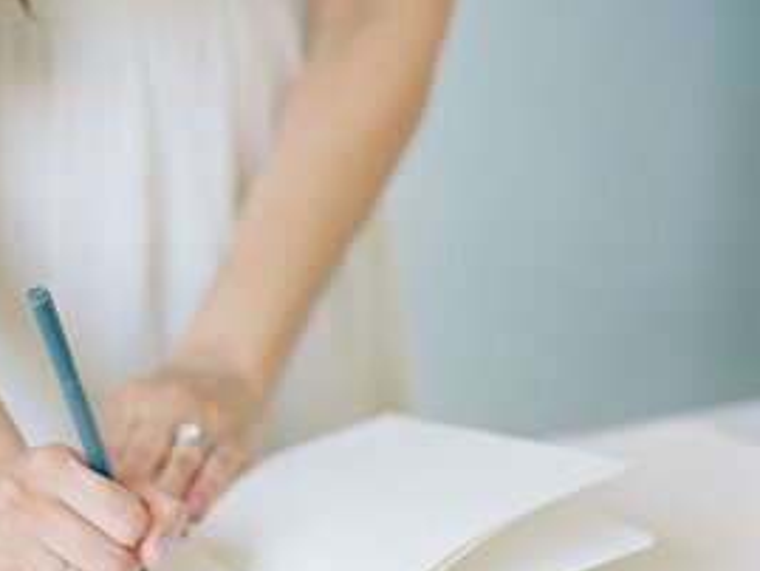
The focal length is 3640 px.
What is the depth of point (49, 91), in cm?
157.3
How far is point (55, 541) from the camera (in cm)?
129.6
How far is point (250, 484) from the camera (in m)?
1.429
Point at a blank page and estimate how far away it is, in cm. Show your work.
Position in the image: (385, 513)
Edge pixels: (216, 552), (622, 462)
Apparent size = √((622 - 216)² + (552 - 462)²) = 416 px
True size ≈ 15.6 cm
Depth = focal length × true size / apparent size = 3640 × 15.6 / 416 = 136.5 cm
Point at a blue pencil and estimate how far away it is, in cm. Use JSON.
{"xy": [72, 388], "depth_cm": 133.2}
